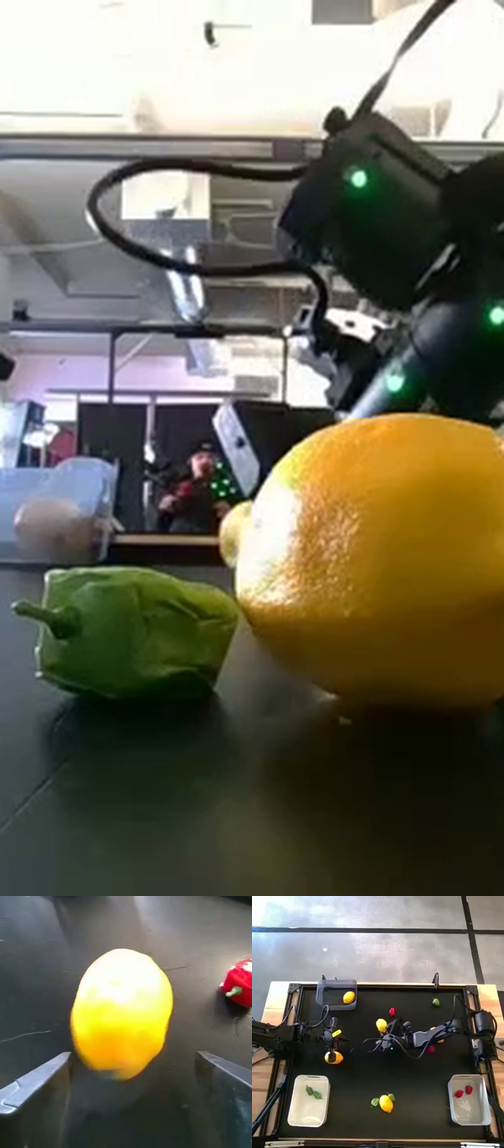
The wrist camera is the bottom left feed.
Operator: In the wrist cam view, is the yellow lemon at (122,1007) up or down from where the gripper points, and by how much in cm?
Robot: Estimate: 2.9 centimeters up.
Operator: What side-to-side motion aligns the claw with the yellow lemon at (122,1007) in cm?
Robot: My estimate is 0.9 centimeters to the left.
